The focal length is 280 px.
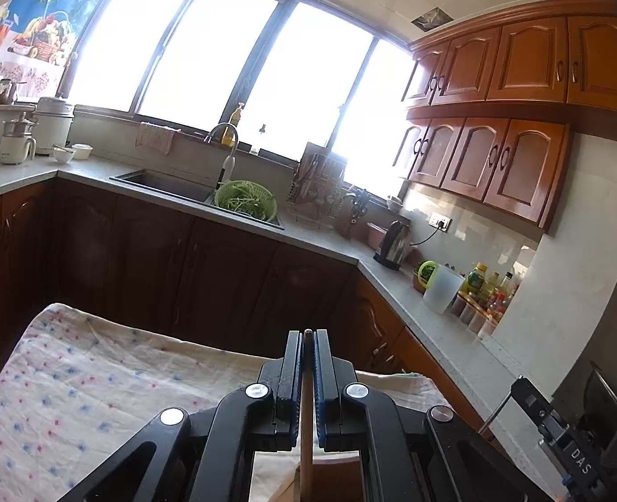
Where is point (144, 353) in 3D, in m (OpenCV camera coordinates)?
(-0.242, 0.148, 0.336)

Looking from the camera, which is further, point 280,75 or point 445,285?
point 280,75

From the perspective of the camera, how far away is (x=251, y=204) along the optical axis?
1282mm

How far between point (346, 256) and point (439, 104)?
94.1cm

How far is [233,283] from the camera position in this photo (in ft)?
3.714

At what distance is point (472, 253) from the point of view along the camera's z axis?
4.081ft

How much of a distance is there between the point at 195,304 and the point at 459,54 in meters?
1.857

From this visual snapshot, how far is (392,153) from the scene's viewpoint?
1.707 m

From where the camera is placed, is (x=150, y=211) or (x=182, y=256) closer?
(x=150, y=211)

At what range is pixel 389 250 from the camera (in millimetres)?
1304

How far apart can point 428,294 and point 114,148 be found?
1801 millimetres

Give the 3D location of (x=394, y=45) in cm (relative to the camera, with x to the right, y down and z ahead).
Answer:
(62.1, -149.8, 151.8)

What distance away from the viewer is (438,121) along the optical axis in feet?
4.315

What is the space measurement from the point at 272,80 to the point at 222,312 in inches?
56.44

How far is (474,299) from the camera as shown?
1.022 m

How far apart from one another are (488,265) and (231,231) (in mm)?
1176

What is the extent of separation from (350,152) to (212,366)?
5.613 ft

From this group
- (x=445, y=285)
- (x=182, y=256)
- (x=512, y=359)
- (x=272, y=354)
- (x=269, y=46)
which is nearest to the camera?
(x=512, y=359)

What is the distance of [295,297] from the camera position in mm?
1214

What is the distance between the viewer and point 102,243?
0.931 m

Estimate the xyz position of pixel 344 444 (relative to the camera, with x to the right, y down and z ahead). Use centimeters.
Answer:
(1.0, 5.3, 6.2)

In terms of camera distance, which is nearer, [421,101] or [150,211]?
[150,211]

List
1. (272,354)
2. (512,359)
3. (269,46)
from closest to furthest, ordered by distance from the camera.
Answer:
(512,359), (272,354), (269,46)
